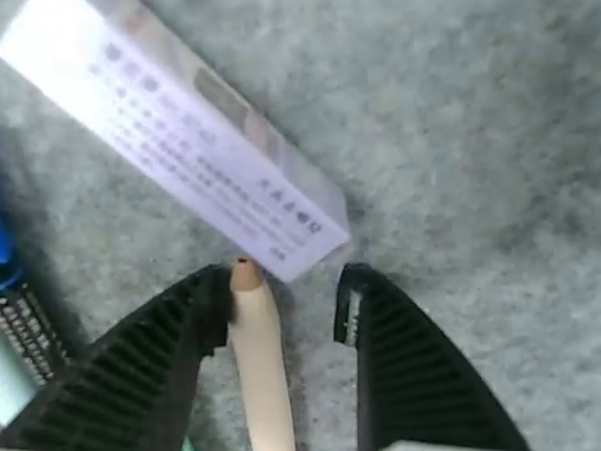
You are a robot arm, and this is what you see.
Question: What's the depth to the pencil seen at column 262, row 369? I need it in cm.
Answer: 14

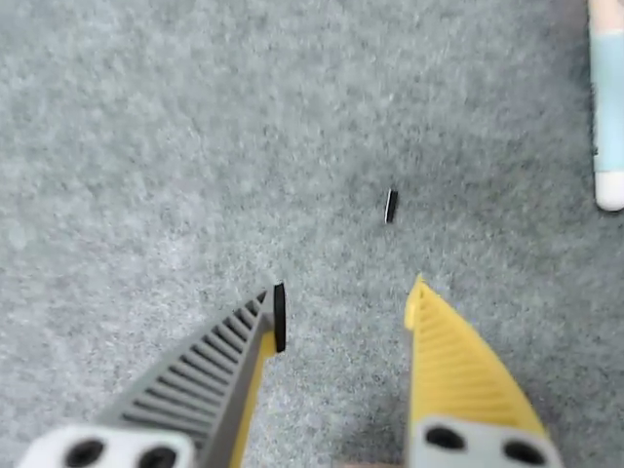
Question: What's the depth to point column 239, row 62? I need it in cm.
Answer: 18

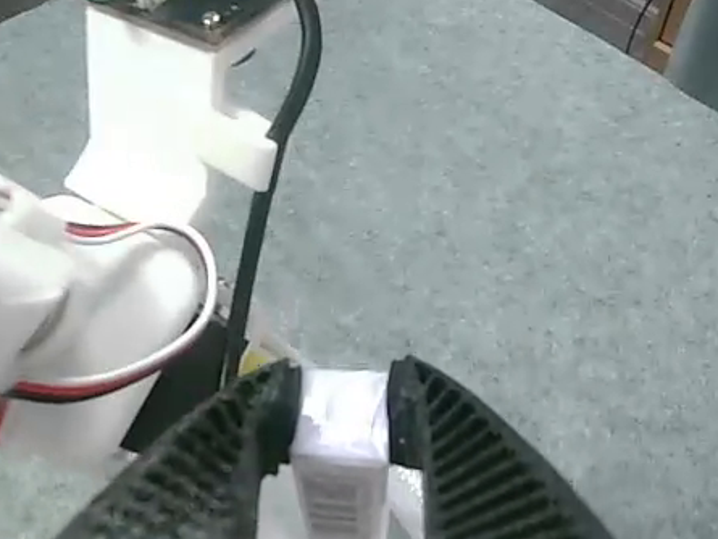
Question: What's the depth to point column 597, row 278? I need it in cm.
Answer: 38

